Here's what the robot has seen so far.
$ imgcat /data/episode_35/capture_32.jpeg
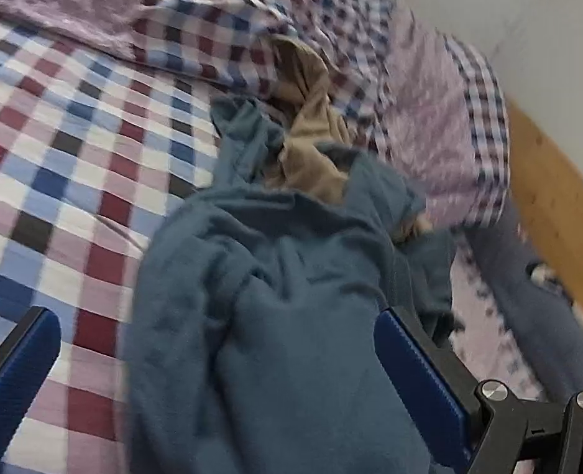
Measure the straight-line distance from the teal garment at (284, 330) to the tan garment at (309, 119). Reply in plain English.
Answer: Straight line: 41.6 cm.
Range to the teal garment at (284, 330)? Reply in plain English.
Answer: 15.6 cm from the camera.
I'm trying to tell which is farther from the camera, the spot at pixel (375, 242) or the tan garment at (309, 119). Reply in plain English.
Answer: The tan garment at (309, 119) is the more distant one.
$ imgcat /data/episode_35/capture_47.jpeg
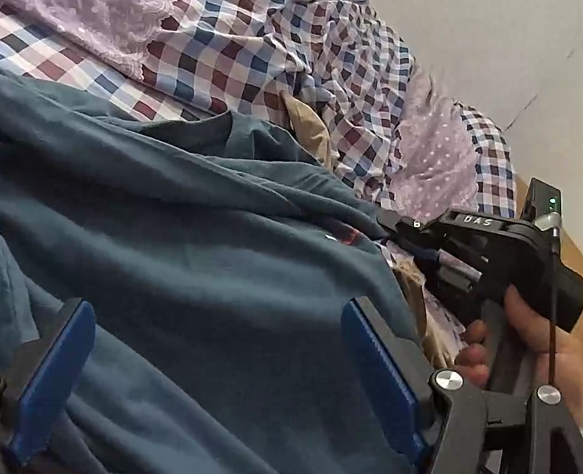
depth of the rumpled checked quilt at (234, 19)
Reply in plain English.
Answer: About 47.6 cm from the camera.
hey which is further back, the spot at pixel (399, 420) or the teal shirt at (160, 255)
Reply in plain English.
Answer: The teal shirt at (160, 255) is the farther one.
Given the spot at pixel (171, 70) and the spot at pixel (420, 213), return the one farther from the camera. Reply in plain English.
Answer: It would be the spot at pixel (420, 213).
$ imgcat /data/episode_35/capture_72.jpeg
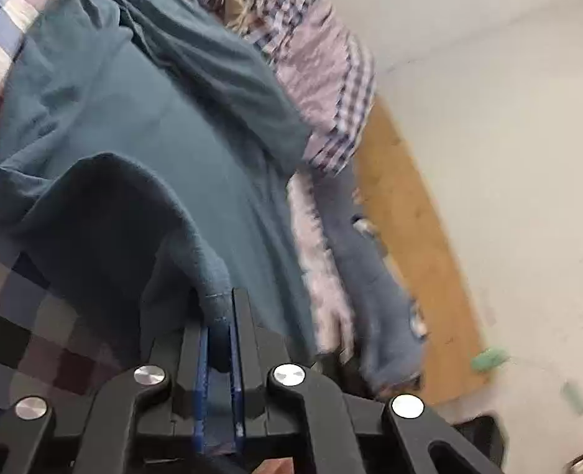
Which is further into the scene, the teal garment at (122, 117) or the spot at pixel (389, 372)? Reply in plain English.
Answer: Probably the spot at pixel (389, 372).
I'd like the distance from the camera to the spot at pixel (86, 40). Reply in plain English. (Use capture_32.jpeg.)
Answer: Depth: 33.5 cm.
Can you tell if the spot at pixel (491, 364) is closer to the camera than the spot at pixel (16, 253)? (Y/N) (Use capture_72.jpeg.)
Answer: N.
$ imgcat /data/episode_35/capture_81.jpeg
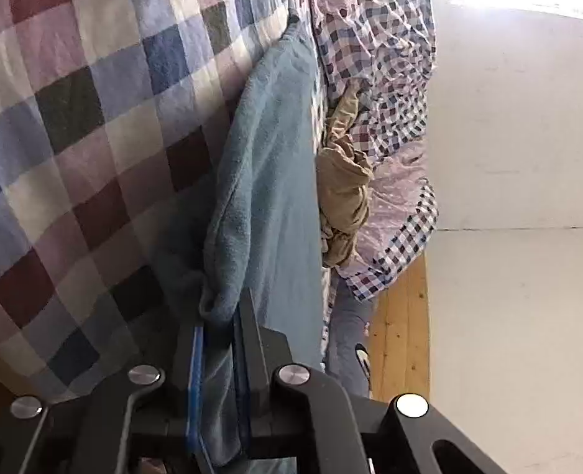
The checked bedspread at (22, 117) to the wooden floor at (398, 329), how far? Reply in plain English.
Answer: About 158.1 cm, straight-line.
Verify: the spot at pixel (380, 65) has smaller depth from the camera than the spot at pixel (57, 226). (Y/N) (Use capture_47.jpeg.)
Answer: N.
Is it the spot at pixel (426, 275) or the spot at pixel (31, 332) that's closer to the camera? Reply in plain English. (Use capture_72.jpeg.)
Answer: The closer one is the spot at pixel (31, 332).
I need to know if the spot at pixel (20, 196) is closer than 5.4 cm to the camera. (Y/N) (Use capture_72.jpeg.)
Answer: N.
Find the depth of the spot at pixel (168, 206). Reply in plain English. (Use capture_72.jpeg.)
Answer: Approximately 11.0 cm.
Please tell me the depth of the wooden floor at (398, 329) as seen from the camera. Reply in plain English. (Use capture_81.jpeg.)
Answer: About 152.5 cm.
